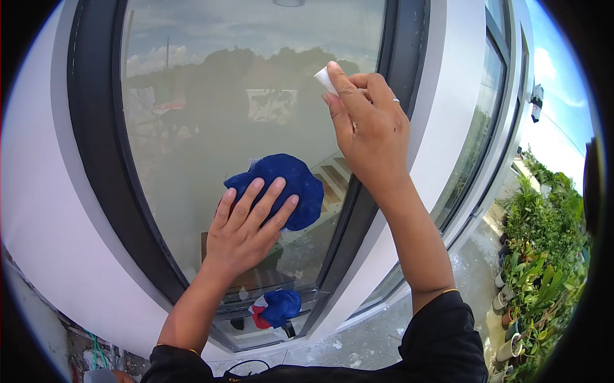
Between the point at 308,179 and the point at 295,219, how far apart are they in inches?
2.86

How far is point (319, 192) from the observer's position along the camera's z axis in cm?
28.5

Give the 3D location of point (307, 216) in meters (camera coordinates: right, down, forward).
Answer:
(0.013, 0.046, 0.312)

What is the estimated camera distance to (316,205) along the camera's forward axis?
30.1cm

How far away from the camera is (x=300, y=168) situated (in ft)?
0.862

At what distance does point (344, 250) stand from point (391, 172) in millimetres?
297

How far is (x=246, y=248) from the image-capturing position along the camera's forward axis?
263 millimetres

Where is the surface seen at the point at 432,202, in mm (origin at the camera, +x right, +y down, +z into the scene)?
(348, 39, 430)

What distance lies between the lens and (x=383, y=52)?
0.209 metres

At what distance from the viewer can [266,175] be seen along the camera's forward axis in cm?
25.8

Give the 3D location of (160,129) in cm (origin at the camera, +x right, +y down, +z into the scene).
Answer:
(-199.4, -84.0, 222.5)

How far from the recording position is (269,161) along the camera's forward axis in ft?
0.816

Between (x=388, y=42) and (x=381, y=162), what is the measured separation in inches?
7.25

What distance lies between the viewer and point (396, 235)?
0.247 metres

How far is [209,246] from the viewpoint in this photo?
0.862 ft

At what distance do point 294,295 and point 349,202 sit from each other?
0.315 meters
